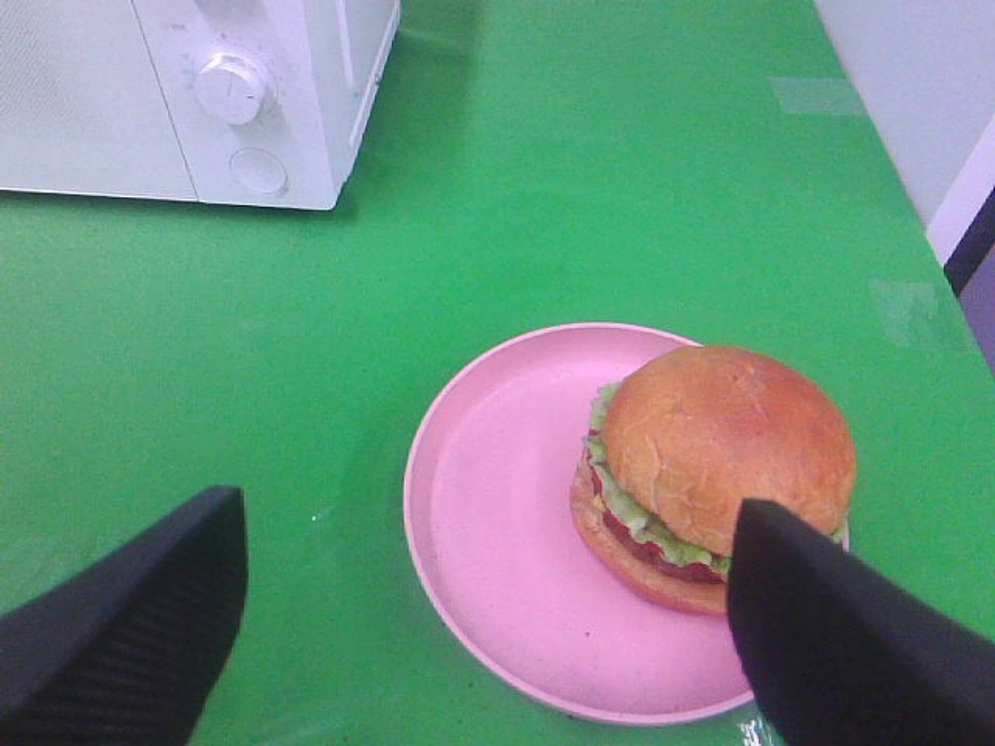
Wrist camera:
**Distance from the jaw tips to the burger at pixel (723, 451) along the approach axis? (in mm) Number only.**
177

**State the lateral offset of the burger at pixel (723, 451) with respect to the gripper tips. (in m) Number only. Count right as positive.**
+0.095

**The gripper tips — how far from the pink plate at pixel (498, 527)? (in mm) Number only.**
275

